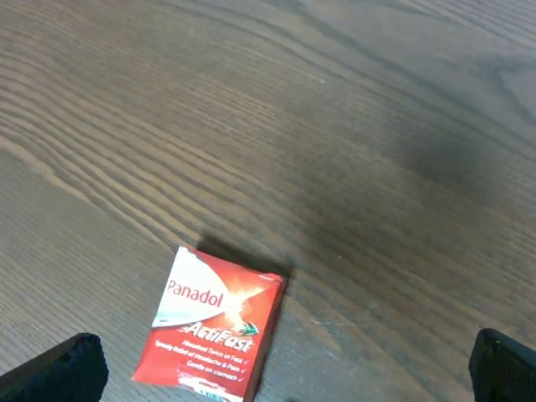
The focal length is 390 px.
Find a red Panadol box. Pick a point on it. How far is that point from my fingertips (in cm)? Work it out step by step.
Where the fingertips would meet: pixel (274, 352), depth ≈ 9.5 cm
Red Panadol box: pixel (207, 344), depth ≈ 22.8 cm
Ahead = object depth - fingertip depth = 22.8 - 9.5 = 13.3 cm
Right of the fingertips ≈ -4.1 cm
Down from the fingertips ≈ 4.2 cm
Distance = √(ahead² + right² + down²) = √(13.3² + (-4.1)² + 4.2²) = 14.5 cm
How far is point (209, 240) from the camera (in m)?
0.286
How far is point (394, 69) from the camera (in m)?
0.321
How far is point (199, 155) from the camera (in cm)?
30.9
